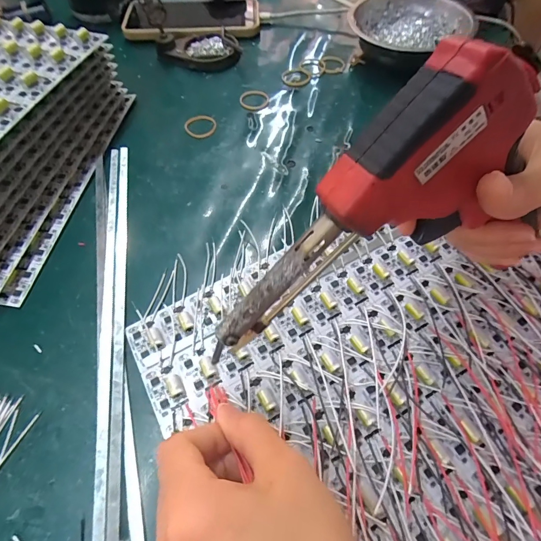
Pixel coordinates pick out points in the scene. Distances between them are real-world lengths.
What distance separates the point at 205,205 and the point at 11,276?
0.15 m

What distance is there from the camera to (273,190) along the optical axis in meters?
0.30

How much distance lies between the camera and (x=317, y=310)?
240 millimetres

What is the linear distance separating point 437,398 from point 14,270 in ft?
0.99

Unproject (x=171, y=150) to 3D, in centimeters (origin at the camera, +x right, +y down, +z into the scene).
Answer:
(-9.3, -11.4, 33.1)

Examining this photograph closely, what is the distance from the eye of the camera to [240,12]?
480 mm

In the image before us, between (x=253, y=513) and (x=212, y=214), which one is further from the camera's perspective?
(x=212, y=214)

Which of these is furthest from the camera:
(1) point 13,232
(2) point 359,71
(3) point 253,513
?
(2) point 359,71

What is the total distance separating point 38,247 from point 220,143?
0.582ft

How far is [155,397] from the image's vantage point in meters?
0.22

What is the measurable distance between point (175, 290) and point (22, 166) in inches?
6.13

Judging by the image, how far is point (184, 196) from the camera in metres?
0.30

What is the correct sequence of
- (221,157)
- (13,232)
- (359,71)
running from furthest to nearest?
(359,71) → (221,157) → (13,232)

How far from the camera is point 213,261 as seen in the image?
264mm

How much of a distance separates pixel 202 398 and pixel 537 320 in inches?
8.77

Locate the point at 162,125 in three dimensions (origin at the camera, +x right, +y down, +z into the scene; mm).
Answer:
(-110, -147, 357)

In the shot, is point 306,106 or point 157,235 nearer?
point 157,235

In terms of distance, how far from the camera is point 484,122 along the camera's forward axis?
5.36 inches

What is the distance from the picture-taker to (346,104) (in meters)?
0.36

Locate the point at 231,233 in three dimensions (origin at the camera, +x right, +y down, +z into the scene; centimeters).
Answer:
(-3.1, -2.9, 27.8)

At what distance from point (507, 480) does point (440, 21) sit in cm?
43.5

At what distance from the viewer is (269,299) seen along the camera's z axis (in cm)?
17.2

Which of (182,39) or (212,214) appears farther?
(182,39)
